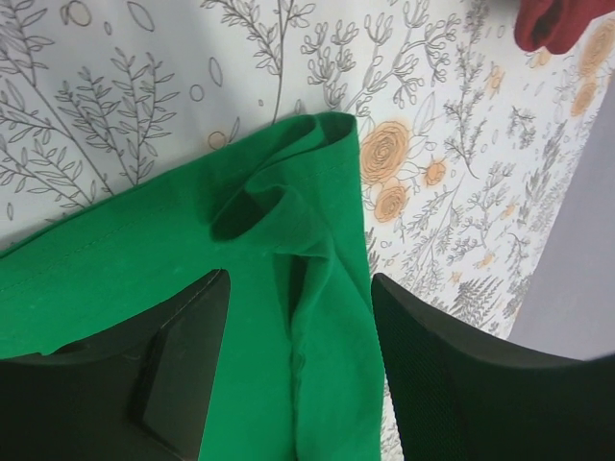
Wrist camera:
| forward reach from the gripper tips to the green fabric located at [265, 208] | 2 inches |
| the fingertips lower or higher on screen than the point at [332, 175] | Lower |
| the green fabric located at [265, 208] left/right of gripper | Left |
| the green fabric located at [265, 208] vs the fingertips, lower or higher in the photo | Higher |
